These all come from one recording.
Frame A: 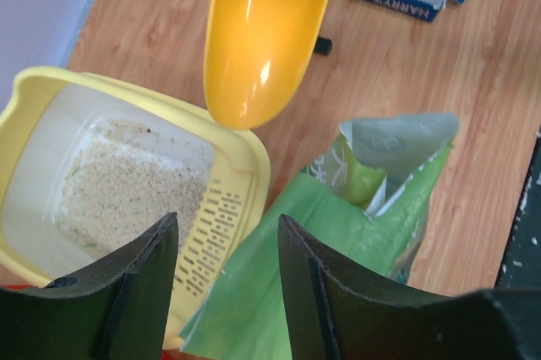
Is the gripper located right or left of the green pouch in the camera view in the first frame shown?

left

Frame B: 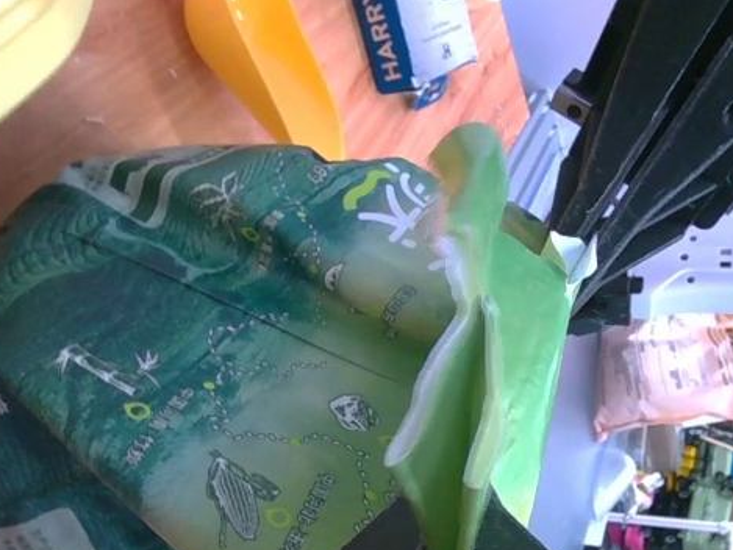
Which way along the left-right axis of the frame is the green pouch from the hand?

left

